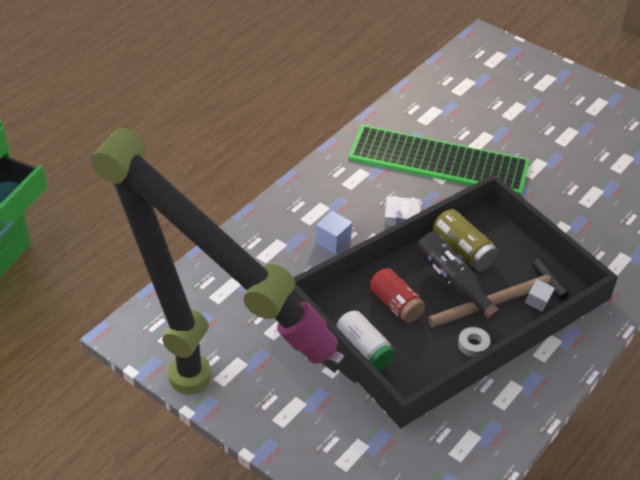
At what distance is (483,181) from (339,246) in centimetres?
38.1

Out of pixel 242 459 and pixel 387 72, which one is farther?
pixel 387 72

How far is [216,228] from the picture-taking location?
1.912m

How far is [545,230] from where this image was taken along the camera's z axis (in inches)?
99.97

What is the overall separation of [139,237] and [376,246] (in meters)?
0.671

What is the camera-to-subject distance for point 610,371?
324.4 cm

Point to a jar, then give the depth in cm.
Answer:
(465, 240), 248.9 cm

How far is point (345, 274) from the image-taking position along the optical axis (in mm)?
2484

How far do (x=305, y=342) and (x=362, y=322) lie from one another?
1.224 feet

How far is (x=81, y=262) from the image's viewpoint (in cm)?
349.8

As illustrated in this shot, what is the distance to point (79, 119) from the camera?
156.78 inches

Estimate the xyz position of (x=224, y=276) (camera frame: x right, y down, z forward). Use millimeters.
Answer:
(-214, 82, 2489)

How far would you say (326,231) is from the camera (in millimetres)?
2516

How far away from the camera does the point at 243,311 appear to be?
2419 mm

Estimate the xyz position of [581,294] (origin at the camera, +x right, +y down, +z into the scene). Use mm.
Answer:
(559, 116, 2375)

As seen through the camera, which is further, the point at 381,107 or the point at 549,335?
the point at 381,107

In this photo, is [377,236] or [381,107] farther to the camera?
[381,107]

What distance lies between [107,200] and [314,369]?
1.598 meters
